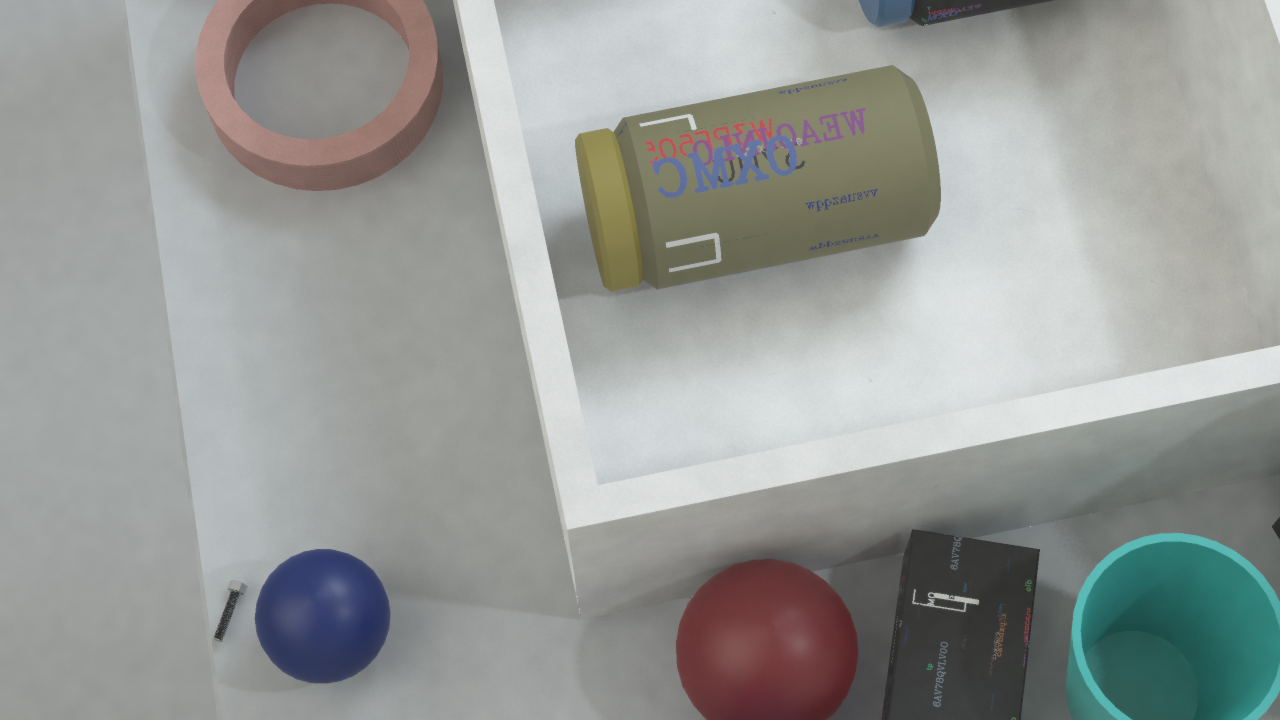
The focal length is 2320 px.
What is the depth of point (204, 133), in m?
0.96
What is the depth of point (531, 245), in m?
0.81
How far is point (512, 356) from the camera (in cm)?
92.8
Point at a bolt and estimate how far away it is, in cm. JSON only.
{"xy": [229, 608], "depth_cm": 88.8}
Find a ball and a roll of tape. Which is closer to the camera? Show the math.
Ball: pixel (766, 644), depth ≈ 81.7 cm
Roll of tape: pixel (331, 154), depth ≈ 93.4 cm
Comparison: 81.7 < 93.4
Closer to the camera: ball
